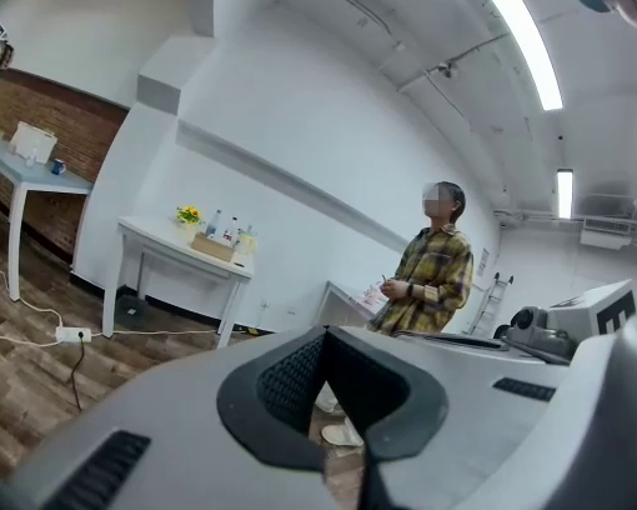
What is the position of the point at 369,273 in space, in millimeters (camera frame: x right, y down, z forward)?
(570, 210, 2091)

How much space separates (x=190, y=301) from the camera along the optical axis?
1.419 m

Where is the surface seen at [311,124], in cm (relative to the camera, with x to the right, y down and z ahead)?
(-6.6, -109.6, 137.3)

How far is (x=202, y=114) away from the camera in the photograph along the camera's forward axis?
1042mm

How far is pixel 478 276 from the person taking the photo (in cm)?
319.5

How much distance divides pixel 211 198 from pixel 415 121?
2395 mm

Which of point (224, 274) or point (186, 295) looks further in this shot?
point (186, 295)

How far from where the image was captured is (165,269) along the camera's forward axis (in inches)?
50.77

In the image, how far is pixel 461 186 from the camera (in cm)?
240.8

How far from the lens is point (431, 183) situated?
2082mm

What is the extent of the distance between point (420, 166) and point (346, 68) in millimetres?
1392

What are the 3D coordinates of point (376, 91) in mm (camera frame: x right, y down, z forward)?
(615, -1738, 1543)

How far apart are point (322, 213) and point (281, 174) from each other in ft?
1.688

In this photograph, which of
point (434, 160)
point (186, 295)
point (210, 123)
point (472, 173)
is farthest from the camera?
point (472, 173)

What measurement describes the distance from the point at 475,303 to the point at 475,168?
2856 mm

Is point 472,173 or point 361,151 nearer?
point 361,151

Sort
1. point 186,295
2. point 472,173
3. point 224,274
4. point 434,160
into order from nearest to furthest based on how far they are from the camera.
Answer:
point 224,274 < point 186,295 < point 434,160 < point 472,173

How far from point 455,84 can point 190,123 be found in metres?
2.649

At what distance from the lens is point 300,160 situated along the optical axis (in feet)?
4.596

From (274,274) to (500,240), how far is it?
17.183 feet

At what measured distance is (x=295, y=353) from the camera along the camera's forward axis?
0.271 ft

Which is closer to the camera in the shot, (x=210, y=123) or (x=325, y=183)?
(x=210, y=123)

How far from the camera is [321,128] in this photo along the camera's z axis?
141.3cm
